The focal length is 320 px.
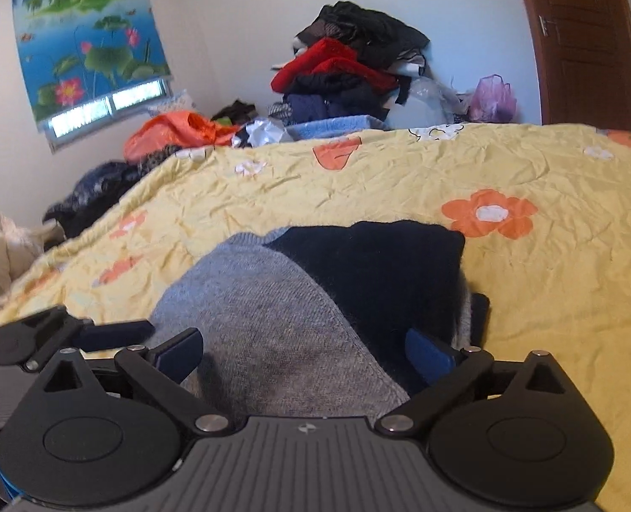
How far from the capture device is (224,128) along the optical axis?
0.985 metres

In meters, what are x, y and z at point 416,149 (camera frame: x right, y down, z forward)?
(0.152, -0.159, 0.437)

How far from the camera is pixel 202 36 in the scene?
2.238 meters

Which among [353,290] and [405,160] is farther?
[405,160]

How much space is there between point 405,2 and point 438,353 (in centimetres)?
231.5

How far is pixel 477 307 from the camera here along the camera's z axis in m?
0.158

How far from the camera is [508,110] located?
1475 millimetres

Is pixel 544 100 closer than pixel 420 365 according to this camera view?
No

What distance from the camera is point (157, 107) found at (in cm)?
186.0

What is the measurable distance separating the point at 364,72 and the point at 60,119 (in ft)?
6.349

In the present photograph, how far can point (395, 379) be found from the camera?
119 millimetres

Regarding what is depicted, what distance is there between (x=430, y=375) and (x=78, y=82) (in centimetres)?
247.6

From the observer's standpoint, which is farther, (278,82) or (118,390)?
(278,82)

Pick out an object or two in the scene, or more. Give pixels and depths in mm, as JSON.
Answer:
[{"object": "grey garment", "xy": [267, 312], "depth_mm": 162}, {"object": "pink bag", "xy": [492, 99], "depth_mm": 1452}, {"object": "orange bag", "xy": [174, 133], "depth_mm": 888}]

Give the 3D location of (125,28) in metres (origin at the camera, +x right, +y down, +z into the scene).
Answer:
(-1.462, -1.790, 1.628)

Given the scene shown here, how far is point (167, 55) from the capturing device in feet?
6.615

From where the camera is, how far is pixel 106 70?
1.610 metres

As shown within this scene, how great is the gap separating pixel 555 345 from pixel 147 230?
516 mm
